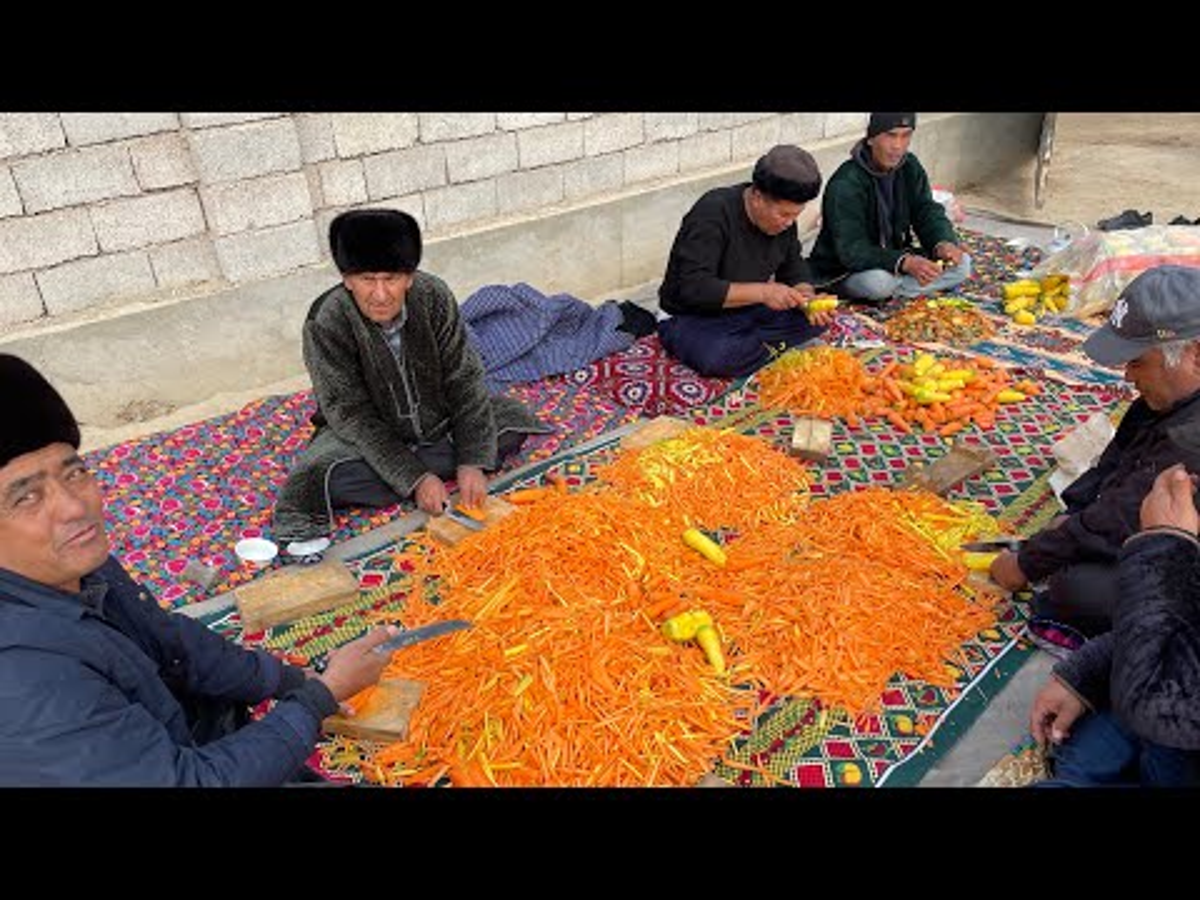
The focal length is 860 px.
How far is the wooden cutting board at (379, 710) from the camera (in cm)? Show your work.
Edges: (324, 721), (410, 721)
Real size ≈ 27.1 cm
Size in pixels = 410 - 324 = 86 px
Depth = focal length · real size / size in pixels = 860 · 27.1 / 86 = 271.0 cm
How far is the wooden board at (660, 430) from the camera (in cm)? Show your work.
Edges: (620, 446), (692, 423)
Real size ≈ 39.0 cm
Size in pixels = √((692 - 620)² + (446 - 423)²) = 76 px
Depth = focal length · real size / size in pixels = 860 · 39.0 / 76 = 441.3 cm
